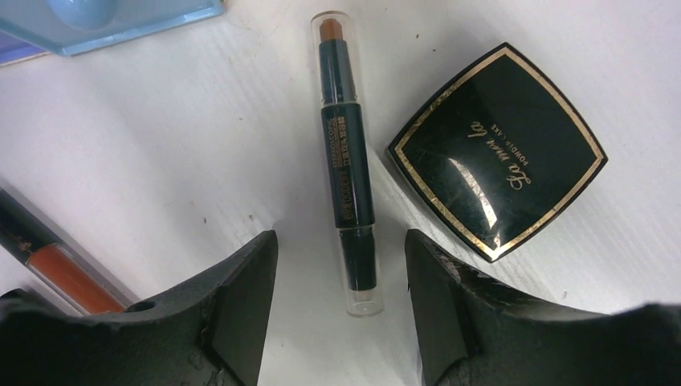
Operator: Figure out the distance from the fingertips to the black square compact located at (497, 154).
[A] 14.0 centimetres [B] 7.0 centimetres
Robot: B
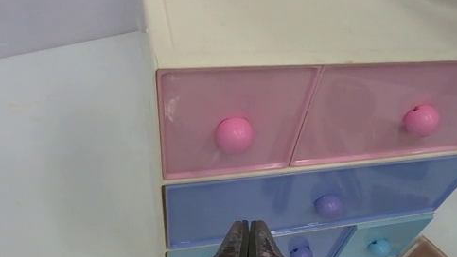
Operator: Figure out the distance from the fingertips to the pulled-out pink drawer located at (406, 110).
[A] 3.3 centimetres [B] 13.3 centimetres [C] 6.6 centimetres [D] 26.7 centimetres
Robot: B
